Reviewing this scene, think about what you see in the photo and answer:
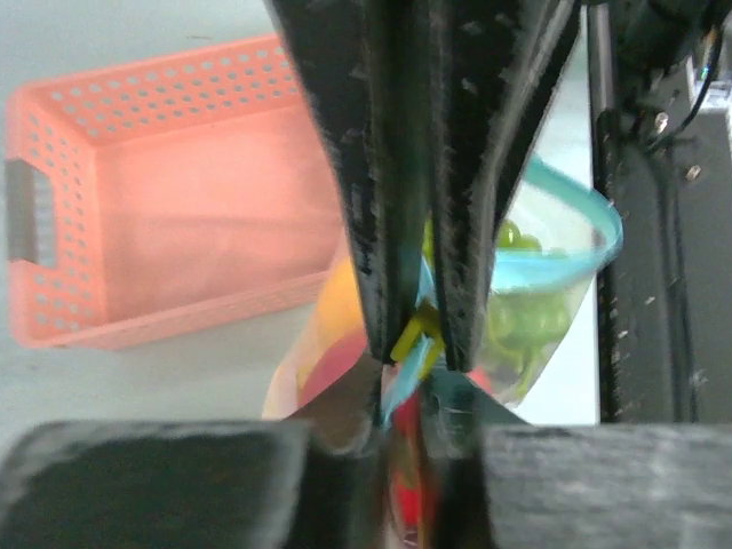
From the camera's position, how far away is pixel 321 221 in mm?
433

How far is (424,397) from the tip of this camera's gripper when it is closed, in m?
0.06

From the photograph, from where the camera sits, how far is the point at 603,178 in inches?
16.78

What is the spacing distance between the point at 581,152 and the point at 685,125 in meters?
0.09

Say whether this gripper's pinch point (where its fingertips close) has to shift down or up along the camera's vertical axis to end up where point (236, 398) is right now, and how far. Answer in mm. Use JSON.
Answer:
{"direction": "down", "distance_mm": 78}

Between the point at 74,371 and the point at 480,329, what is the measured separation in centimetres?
41.8

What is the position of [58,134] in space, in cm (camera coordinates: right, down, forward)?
(-25.0, -11.5, 42.5)

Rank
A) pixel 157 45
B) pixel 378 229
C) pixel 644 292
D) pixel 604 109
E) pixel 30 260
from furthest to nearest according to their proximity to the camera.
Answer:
pixel 157 45
pixel 604 109
pixel 644 292
pixel 30 260
pixel 378 229

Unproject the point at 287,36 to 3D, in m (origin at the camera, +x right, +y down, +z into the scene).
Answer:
(-0.010, -0.031, 0.065)

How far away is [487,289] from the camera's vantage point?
0.291 ft

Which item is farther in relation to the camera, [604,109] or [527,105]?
[604,109]

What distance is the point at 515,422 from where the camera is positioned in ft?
0.26

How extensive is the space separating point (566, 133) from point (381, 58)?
43.7cm

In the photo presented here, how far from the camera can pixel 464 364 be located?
94 millimetres

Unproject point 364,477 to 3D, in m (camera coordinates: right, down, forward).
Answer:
(0.000, 0.020, 0.048)

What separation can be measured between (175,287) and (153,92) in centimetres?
16.2

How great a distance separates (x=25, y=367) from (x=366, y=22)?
0.46 m

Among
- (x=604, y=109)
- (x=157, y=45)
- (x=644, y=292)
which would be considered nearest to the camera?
(x=644, y=292)

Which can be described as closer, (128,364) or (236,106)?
(128,364)

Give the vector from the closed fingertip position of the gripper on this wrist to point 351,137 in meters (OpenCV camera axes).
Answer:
(-0.014, -0.039, -0.079)

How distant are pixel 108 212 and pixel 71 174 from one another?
4.0cm

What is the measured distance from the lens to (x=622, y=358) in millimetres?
377

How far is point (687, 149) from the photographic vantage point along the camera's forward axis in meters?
0.42

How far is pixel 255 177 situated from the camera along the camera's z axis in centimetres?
45.0

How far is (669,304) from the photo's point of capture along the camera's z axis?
38.5 cm

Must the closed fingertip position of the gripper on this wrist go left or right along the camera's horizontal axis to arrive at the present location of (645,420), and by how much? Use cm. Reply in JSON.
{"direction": "right", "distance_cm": 20.5}

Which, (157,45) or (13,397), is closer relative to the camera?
(13,397)
